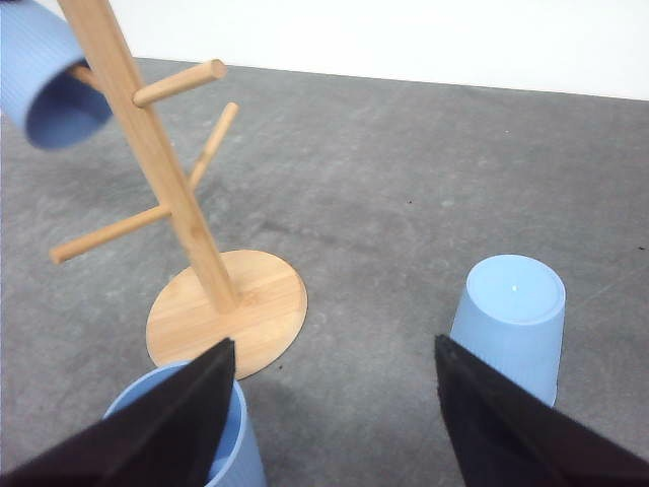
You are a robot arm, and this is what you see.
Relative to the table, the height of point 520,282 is 10.7 cm.
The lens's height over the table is 33.5 cm.
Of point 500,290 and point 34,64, point 500,290 is lower.
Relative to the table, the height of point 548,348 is 7.8 cm.
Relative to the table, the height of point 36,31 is 25.6 cm.
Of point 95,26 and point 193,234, point 193,234 is lower.
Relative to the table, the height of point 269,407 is 0.0 cm.
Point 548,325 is 10.0 cm above the table.
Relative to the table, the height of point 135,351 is 0.0 cm.
